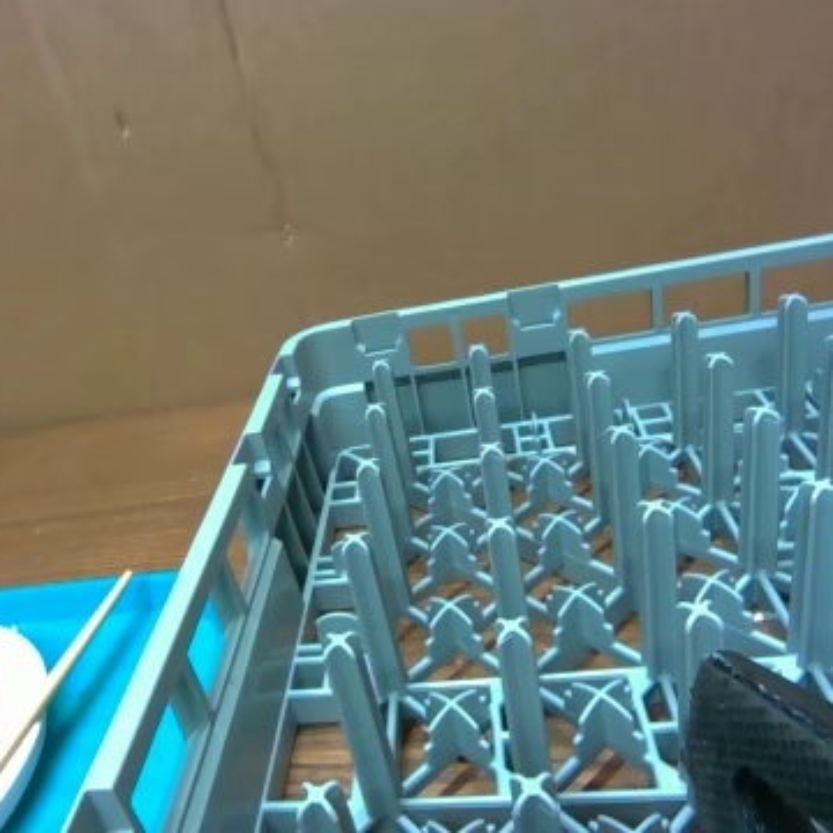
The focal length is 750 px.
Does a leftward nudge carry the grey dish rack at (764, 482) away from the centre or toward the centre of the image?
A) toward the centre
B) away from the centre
A
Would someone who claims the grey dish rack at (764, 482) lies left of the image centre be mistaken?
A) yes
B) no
A
